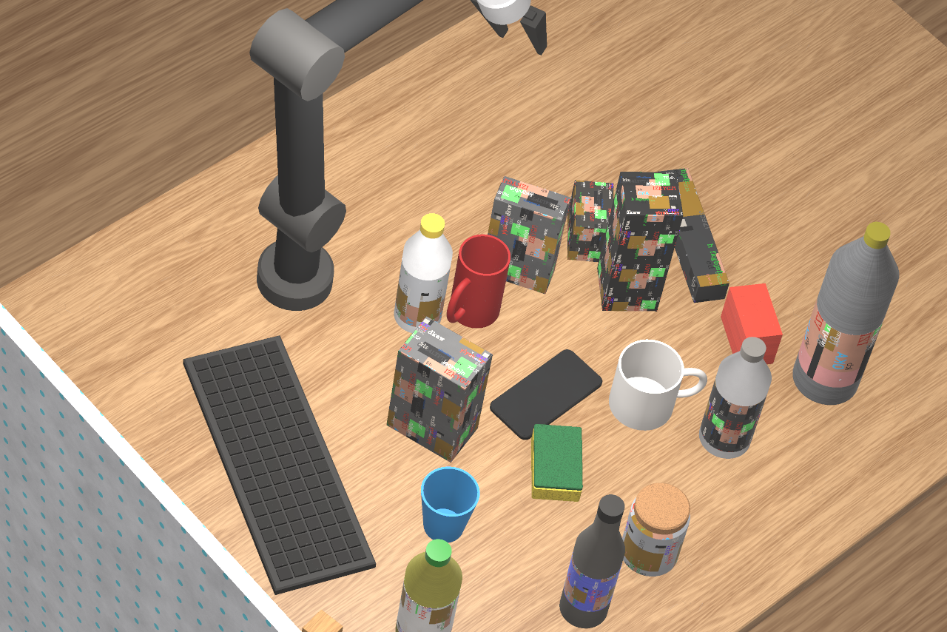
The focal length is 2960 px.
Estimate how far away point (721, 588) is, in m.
3.65
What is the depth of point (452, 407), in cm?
363.0
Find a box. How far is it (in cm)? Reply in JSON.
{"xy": [588, 219], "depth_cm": 388.2}
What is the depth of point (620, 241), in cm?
376.8
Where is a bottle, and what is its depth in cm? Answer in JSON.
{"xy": [736, 401], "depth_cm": 367.0}
